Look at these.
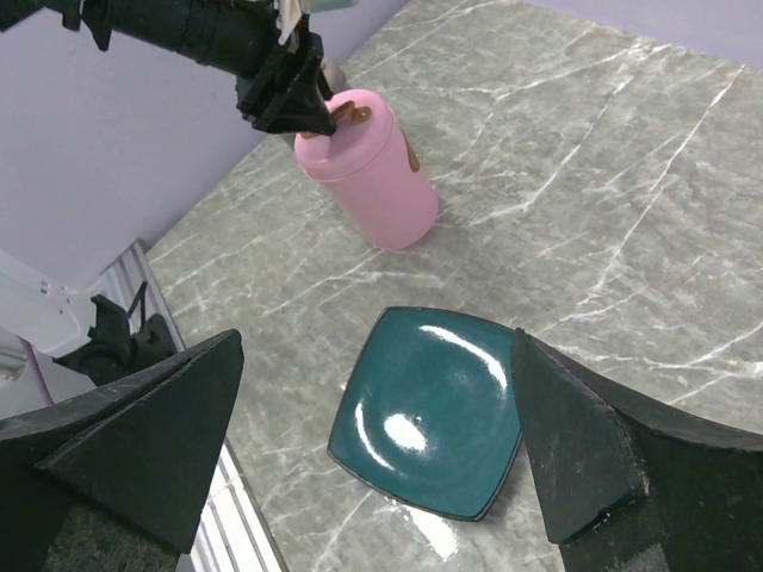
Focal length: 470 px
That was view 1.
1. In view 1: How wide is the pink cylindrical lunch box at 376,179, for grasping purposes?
Something like 0.098 metres.
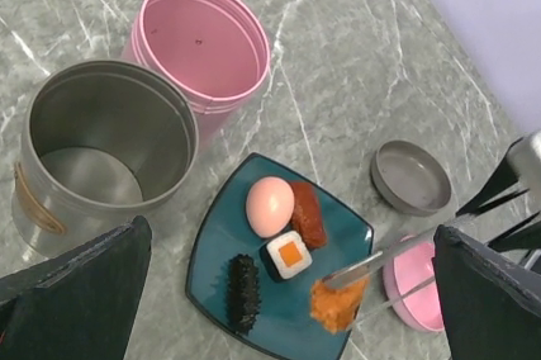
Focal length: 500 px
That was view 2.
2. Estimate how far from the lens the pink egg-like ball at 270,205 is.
Estimated at 0.480 metres.
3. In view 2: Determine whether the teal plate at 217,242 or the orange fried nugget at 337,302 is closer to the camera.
The orange fried nugget.
